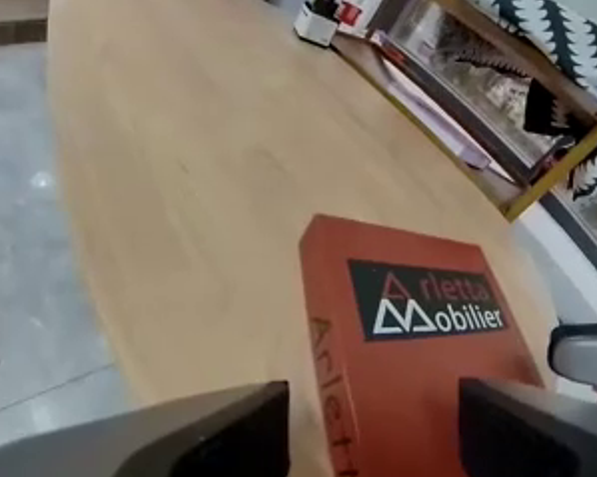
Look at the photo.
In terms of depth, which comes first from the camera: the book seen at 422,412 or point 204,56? book seen at 422,412
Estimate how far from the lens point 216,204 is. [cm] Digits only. 22.2
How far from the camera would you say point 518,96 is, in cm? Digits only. 83.8
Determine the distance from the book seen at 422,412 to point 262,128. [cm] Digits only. 27.9
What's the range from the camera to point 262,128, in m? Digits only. 0.301
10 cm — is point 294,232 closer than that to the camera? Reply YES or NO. NO
